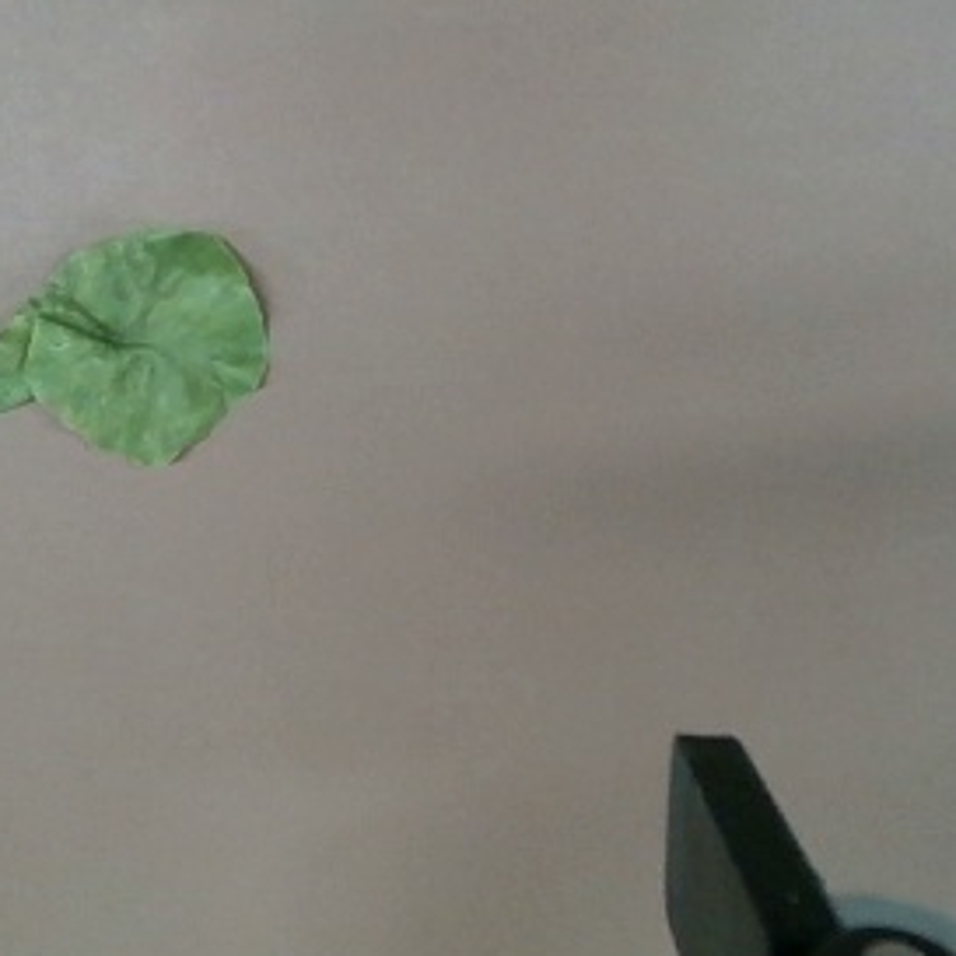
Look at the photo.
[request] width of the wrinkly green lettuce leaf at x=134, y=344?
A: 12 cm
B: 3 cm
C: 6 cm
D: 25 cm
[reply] A
